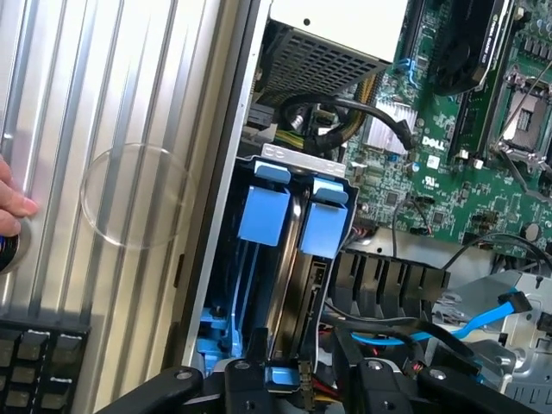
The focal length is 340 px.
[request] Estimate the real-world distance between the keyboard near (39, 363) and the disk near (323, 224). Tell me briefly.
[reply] Estimated: 26.2 centimetres.
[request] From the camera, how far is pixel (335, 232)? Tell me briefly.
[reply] Roughly 17.3 centimetres from the viewpoint.
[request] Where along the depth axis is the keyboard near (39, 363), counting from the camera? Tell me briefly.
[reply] Looks like 26.9 centimetres.
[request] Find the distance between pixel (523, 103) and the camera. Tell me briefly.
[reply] Maybe 35.6 centimetres.
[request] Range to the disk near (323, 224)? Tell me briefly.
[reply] Depth: 17.1 centimetres.
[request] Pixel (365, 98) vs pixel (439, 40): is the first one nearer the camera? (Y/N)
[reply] Y.
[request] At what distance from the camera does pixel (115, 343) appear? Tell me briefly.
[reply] 31.1 centimetres, roughly.
